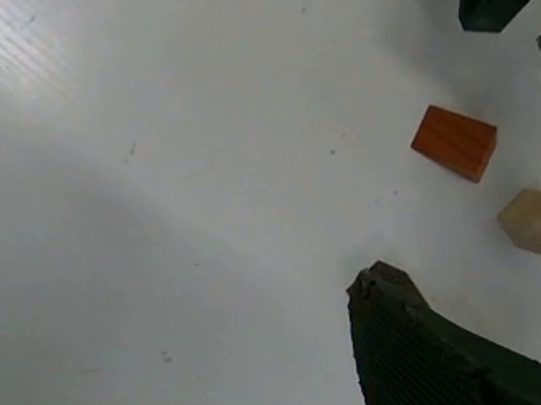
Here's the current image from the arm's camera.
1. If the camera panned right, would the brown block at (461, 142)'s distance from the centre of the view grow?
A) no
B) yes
A
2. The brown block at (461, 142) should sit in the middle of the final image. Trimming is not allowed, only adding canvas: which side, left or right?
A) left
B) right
B
